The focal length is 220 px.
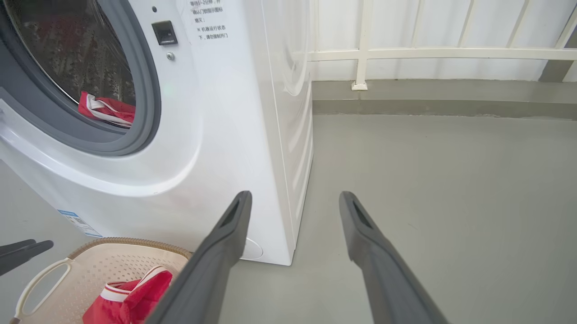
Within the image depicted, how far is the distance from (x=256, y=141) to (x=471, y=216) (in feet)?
1.804

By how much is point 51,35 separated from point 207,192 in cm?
43.8

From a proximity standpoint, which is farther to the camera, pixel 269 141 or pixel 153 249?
pixel 153 249

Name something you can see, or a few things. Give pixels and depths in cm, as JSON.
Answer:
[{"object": "white railing", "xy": [428, 54], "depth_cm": 88.6}]

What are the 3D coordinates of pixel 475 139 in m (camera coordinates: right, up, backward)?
(0.642, 0.072, -0.736)

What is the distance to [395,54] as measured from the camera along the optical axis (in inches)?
35.48

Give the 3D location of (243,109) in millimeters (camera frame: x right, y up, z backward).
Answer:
(-45, 54, -233)

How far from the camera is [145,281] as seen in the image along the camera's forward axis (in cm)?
38.3

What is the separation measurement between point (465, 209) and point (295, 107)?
484 millimetres

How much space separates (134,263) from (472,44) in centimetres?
130.4

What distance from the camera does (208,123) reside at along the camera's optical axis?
25.4cm

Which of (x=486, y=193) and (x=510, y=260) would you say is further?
(x=486, y=193)

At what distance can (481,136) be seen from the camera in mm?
747

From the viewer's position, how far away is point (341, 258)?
1.523ft

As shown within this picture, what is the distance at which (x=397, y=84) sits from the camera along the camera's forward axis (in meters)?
1.006

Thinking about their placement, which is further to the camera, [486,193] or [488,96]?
[488,96]

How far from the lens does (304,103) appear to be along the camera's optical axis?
477mm

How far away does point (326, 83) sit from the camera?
1.065m
